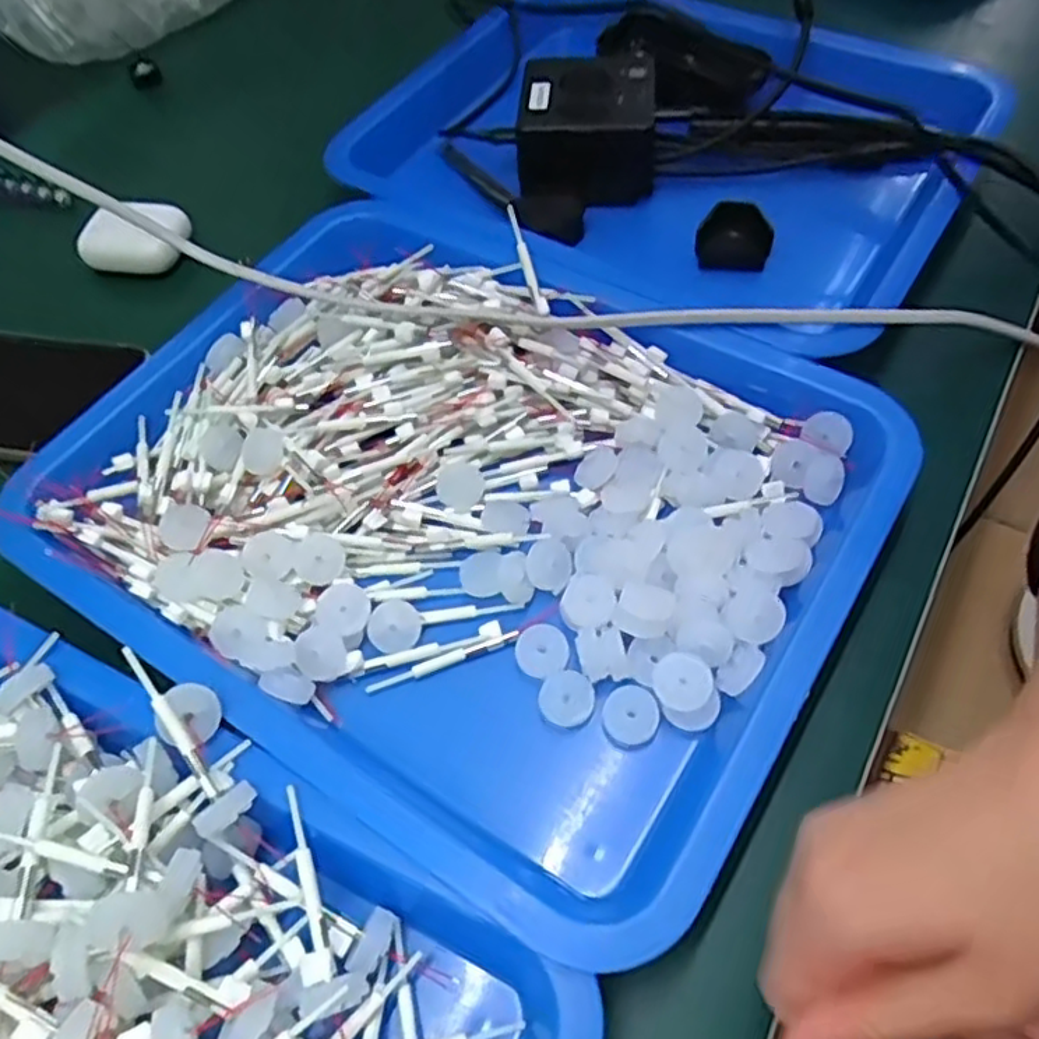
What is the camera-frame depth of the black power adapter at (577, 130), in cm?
46.7
